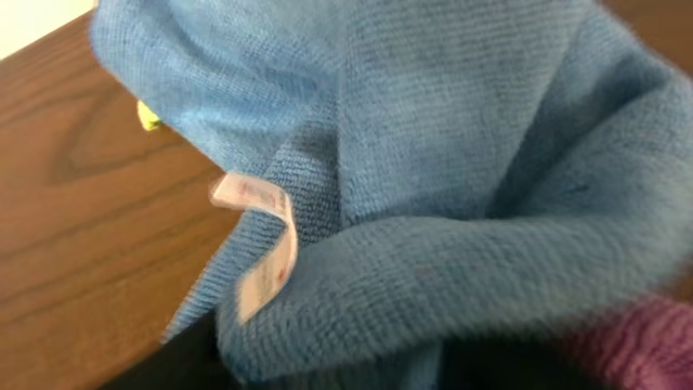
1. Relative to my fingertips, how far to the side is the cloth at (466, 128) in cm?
2.9 cm right
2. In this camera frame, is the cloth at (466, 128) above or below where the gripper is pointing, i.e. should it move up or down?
Up
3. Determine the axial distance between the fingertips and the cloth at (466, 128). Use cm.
1.0 cm
